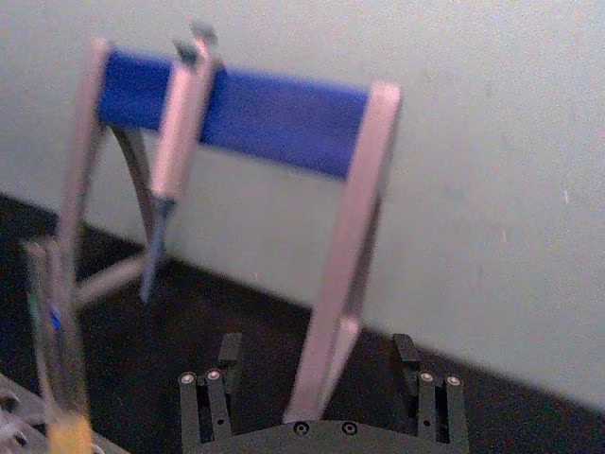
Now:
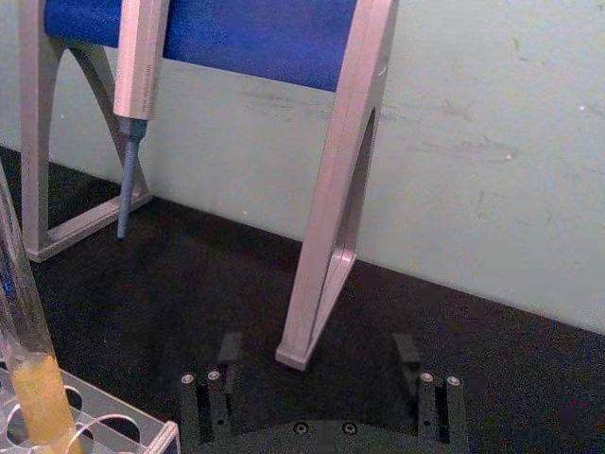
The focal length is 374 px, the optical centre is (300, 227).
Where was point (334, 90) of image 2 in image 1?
[346, 178]
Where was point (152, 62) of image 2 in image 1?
[189, 147]
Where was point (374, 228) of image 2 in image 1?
[380, 298]
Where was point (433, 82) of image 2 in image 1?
[432, 168]
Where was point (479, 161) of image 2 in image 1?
[477, 238]
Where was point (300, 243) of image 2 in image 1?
[309, 310]
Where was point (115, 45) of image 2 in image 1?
[157, 132]
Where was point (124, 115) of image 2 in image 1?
[161, 193]
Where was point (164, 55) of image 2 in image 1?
[201, 141]
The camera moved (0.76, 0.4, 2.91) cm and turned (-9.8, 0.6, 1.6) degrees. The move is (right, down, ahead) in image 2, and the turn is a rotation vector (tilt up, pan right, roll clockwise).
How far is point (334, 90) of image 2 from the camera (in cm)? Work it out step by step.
Same point in image 1: (346, 178)
Lens distortion: small
With the camera's turn undone = (346, 178) rotated by (9.8, -0.6, -1.6) degrees = (341, 110)
Shift in y = 110 - 90 = 20 px
Pixels from centre = 110 - 227 = -117 px
Depth = (focal length · move down - pixels from centre · move ahead) / shift = (374 · 0.4 - (-117) · 2.91) / 20 = (149.6 - (-340.47)) / 20 = 490.07 / 20 = 24.5 cm
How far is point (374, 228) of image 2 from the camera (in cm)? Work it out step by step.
Same point in image 1: (380, 298)
Lens distortion: small
With the camera's turn undone = (380, 298) rotated by (9.8, -0.6, -1.6) degrees = (376, 231)
Shift in y = 231 - 228 = 3 px, too small to triangulate
Depth by eye ≈ 41.7 cm
